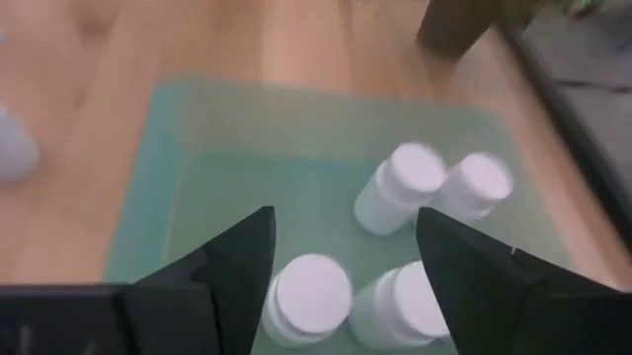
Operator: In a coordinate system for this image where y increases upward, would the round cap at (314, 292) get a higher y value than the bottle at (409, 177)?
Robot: no
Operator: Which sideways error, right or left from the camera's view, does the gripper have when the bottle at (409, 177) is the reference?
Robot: left
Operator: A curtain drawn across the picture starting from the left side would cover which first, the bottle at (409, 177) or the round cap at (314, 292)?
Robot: the round cap
